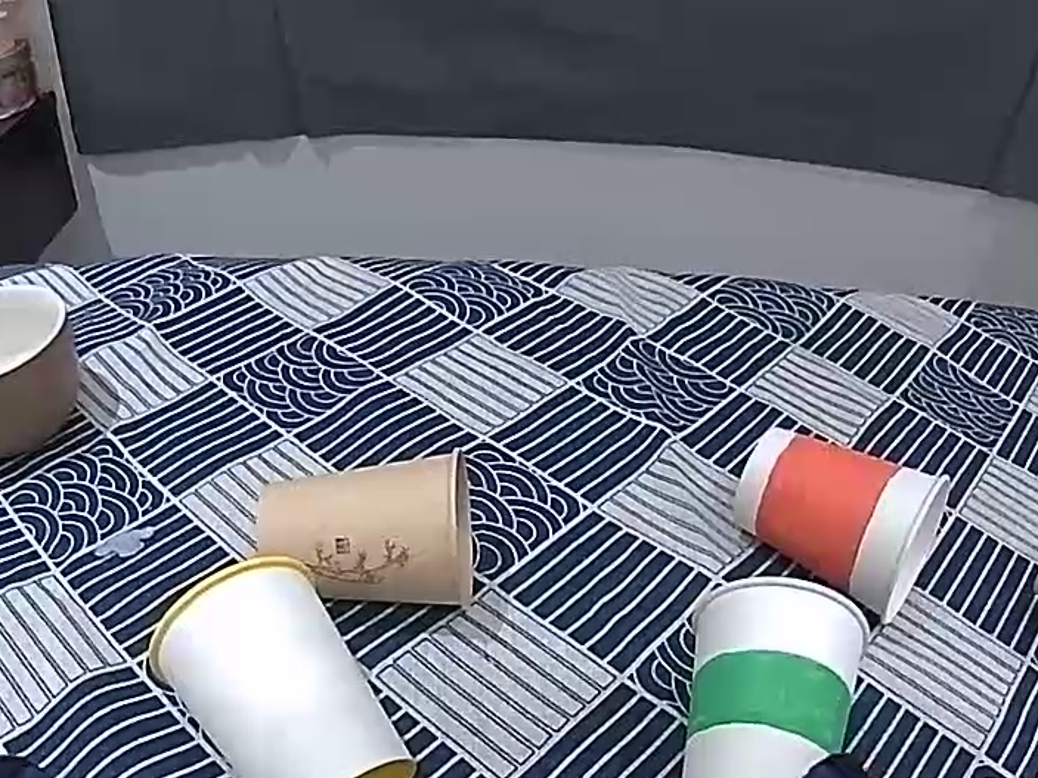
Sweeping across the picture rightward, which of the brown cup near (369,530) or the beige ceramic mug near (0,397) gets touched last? the brown cup
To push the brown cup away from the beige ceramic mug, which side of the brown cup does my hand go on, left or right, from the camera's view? left
